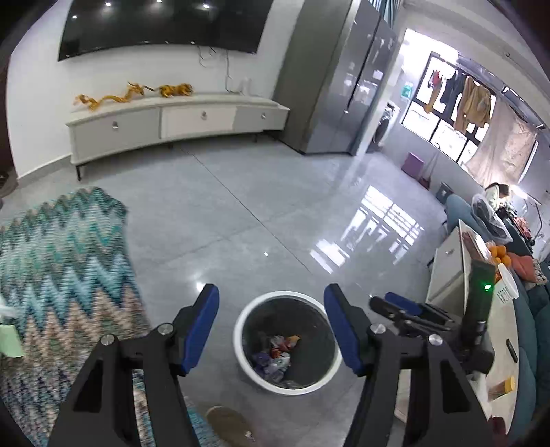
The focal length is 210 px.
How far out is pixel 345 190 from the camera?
163.8 centimetres

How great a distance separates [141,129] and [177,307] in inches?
44.25

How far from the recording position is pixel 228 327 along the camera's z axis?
0.648 m

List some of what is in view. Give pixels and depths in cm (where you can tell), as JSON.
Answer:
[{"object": "brown scrap", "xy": [226, 421]}, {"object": "white counter", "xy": [447, 267], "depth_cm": 77.5}, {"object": "seated person", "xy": [495, 194]}, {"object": "zigzag cloth", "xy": [69, 257]}, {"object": "round white-rimmed trash bin", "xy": [238, 338], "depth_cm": 38.9}, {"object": "long white TV cabinet", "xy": [179, 120], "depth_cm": 119.9}]

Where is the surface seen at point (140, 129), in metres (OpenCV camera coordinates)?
(-0.842, -0.652, 1.038)

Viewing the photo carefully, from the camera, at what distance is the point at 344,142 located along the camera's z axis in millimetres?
2193

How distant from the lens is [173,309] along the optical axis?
0.633 metres

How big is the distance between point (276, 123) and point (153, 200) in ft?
4.496

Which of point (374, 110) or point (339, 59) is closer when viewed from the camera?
point (339, 59)

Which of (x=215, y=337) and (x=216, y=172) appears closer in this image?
(x=215, y=337)

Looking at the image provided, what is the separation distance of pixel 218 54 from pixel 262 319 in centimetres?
182.9

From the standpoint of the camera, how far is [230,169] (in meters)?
1.383

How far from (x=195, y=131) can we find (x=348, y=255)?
1.323 meters

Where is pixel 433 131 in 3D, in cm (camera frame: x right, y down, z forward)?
(278.8, -173.1, 252.4)

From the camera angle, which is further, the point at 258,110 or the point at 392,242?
the point at 258,110

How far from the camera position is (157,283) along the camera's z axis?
26.75 inches

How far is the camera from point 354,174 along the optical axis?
2002 millimetres

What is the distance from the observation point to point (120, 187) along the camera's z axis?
97.5cm
